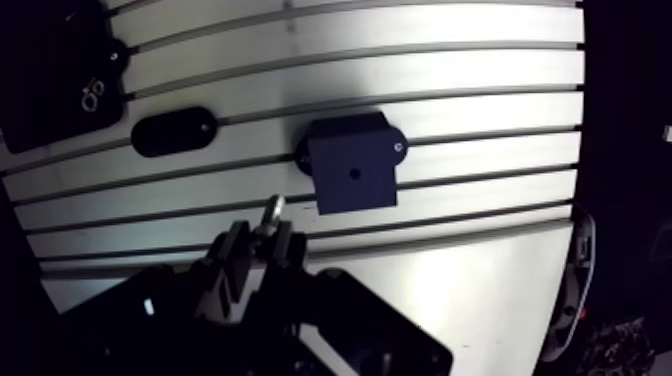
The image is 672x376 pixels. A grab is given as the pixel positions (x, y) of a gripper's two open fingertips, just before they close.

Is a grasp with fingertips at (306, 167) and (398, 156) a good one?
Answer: Yes

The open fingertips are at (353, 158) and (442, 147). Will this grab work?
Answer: No

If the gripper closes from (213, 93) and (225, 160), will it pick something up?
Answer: No

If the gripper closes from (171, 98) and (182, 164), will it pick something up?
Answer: Yes

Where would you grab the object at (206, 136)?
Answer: [[161, 97], [183, 166]]

